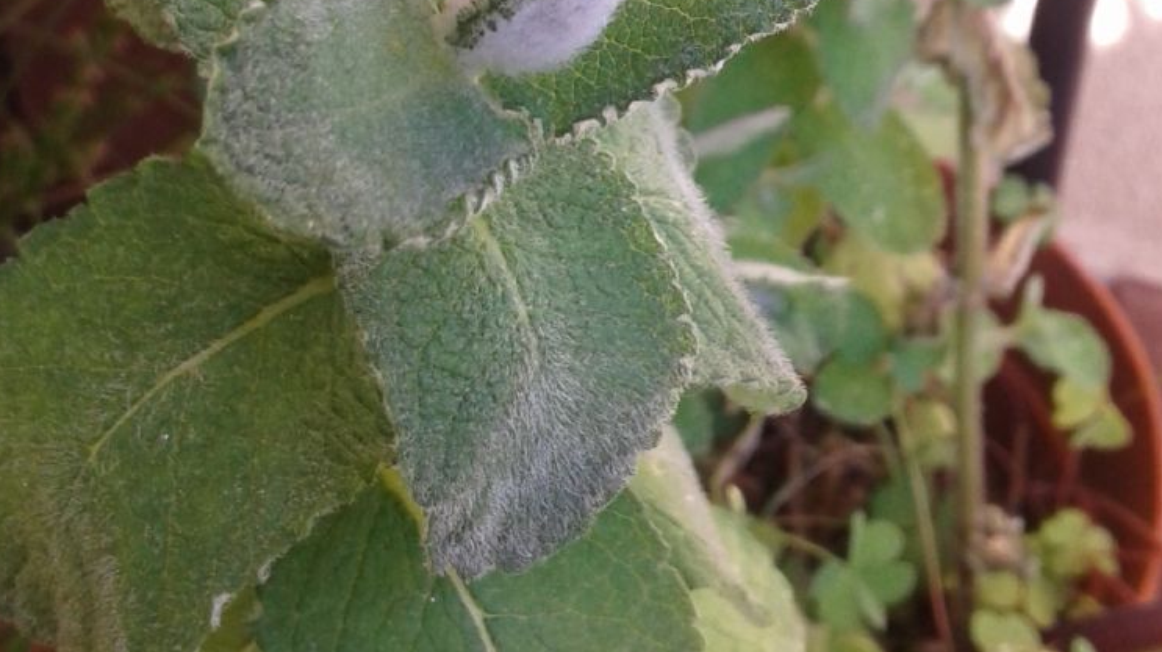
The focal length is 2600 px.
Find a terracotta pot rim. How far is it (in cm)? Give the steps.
Pixel: (1145, 407)
Opposite edges: (1064, 246), (1158, 591)
Size in pixels = √((1158 - 1064)² + (591 - 246)²) = 358 px
Physical size ≈ 12.6 cm
Distance = focal length · physical size / size in pixels = 2600 · 12.6 / 358 = 91.5 cm
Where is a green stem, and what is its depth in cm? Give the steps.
Pixel: (968, 335)
Opposite edges: (964, 74), (968, 616)
Size in pixels = √((968 - 964)² + (616 - 74)²) = 542 px
Physical size ≈ 17.0 cm
Distance = focal length · physical size / size in pixels = 2600 · 17.0 / 542 = 81.5 cm
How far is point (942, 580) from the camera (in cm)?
87.8
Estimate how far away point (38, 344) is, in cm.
46.5
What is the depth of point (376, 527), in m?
0.495
